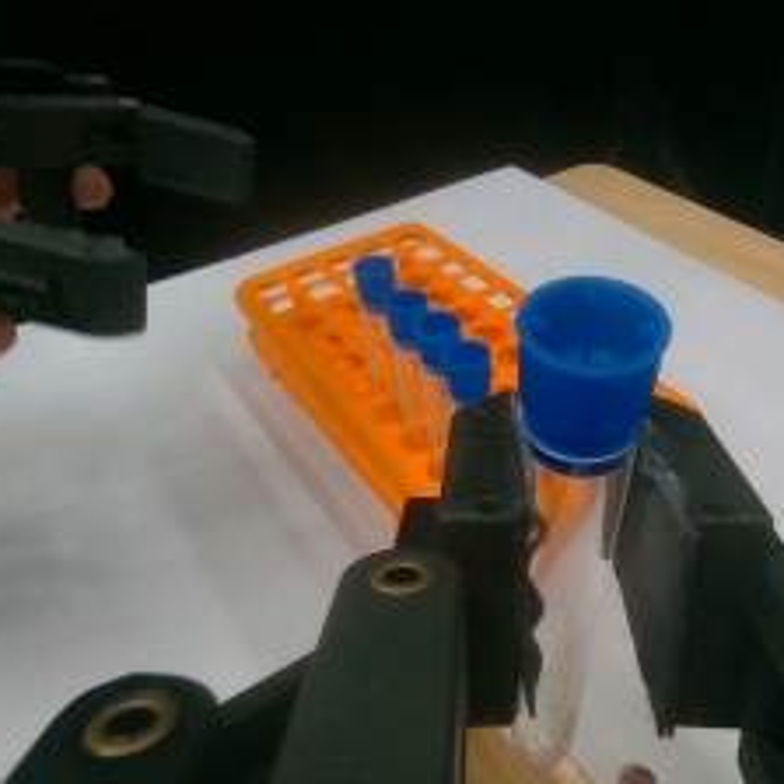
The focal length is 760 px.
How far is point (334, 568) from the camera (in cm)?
32.8
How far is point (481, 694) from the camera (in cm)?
7.9
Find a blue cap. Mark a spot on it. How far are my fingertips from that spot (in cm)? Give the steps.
Where the fingertips would meet: at (555, 463), depth ≈ 11.2 cm
Blue cap: at (596, 372), depth ≈ 7.0 cm
Ahead = object depth − fingertip depth = 7.0 − 11.2 = -4.2 cm
Right of the fingertips ≈ 0.0 cm
Down from the fingertips ≈ -1.1 cm
Distance = √(ahead² + right² + down²) = √((-4.2)² + 0.0² + (-1.1)²) = 4.3 cm
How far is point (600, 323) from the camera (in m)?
0.07
